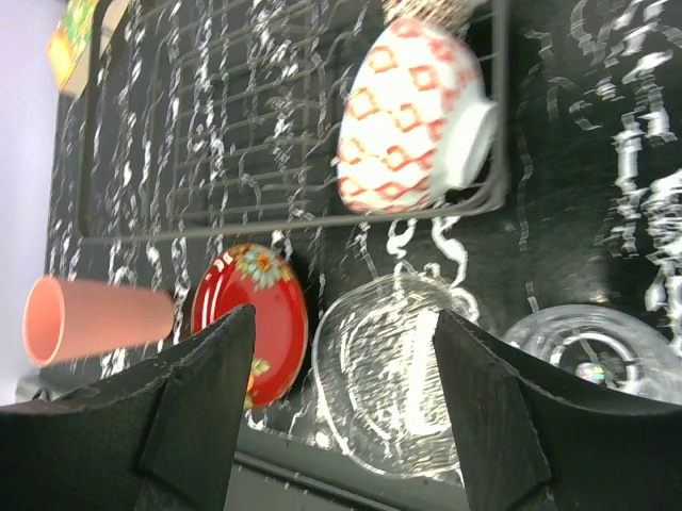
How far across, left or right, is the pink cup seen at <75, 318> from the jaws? 254 mm left.
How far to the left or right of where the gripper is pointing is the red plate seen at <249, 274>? 94 mm left.
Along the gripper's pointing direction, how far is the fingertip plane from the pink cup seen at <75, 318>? 130 mm.
